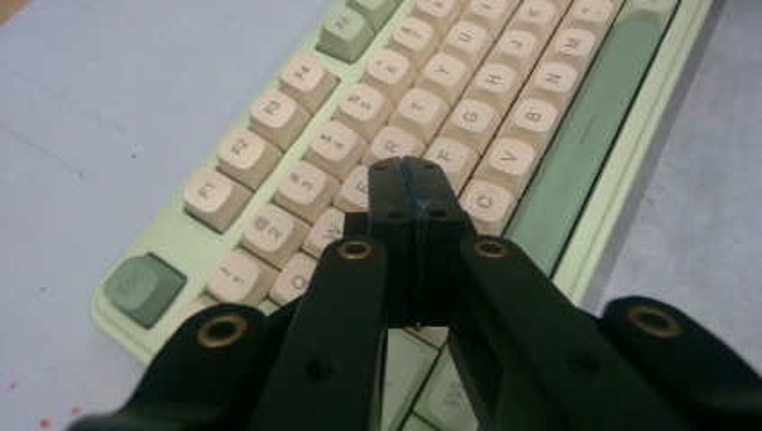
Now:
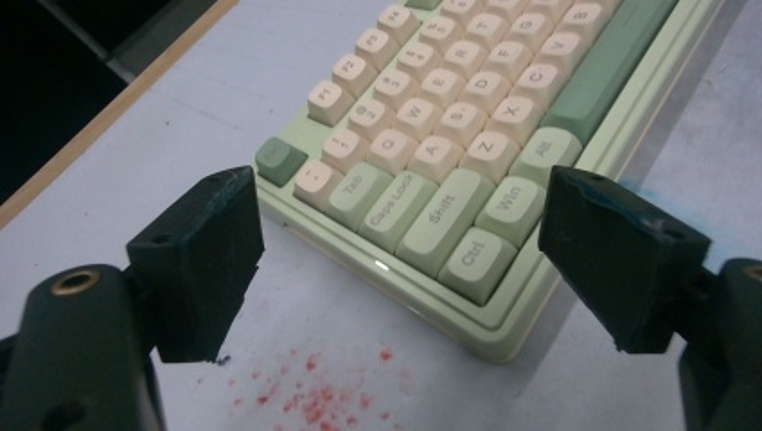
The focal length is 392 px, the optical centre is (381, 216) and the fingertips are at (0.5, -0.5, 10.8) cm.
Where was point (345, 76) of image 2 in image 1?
[237, 162]
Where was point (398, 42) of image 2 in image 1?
[308, 110]
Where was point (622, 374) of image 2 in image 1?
out of view
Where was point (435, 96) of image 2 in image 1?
[357, 207]
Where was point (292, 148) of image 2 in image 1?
[162, 269]
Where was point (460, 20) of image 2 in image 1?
[390, 94]
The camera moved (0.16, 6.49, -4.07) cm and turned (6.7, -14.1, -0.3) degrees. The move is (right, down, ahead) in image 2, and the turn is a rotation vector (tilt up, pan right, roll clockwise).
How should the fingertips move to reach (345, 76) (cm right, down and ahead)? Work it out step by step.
In image 1: (237, 162)
Lens distortion: small
Without the rotation = (237, 162) rotated by (-6.7, 14.1, 0.3) degrees = (340, 210)
Parallax in y = 210 - 76 = 134 px
Pixels from centre = 210 - 216 = -6 px
Depth = (focal length × move down - pixels from centre × move ahead) / parallax = (392 × 6.49 - (-6) × (-4.07)) / 134 = (2544.08 - 24.42) / 134 = 2519.66 / 134 = 18.8 cm
Right of the camera = (x - centre x) × depth / focal length = (345 - 381) × 18.8 / 392 = -1.7 cm
Down from the camera = (y - centre y) × depth / focal length = (76 - 216) × 18.8 / 392 = -6.7 cm
From the fingertips = (right, down, depth) - fingertips = (-1.7, -6.7, 18.8) - (0.5, -0.5, 10.8) = (-2.2, -6.2, 8.0) cm
Would closing now pinch that exact spot? no
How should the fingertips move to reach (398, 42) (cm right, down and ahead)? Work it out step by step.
In image 1: (308, 110)
Lens distortion: small
Without the rotation = (308, 110) rotated by (-6.7, 14.1, 0.3) degrees = (406, 159)
Parallax in y = 159 - 42 = 117 px
Pixels from centre = 159 - 216 = -57 px
Depth = (focal length × move down - pixels from centre × move ahead) / parallax = (392 × 6.49 - (-57) × (-4.07)) / 117 = (2544.08 - 231.99) / 117 = 2312.09 / 117 = 19.8 cm
Right of the camera = (x - centre x) × depth / focal length = (398 - 381) × 19.8 / 392 = 0.9 cm
Down from the camera = (y - centre y) × depth / focal length = (42 - 216) × 19.8 / 392 = -8.8 cm
From the fingertips = (right, down, depth) - fingertips = (0.9, -8.8, 19.8) - (0.5, -0.5, 10.8) = (0.4, -8.3, 9.0) cm
Would closing now pinch that exact spot? no
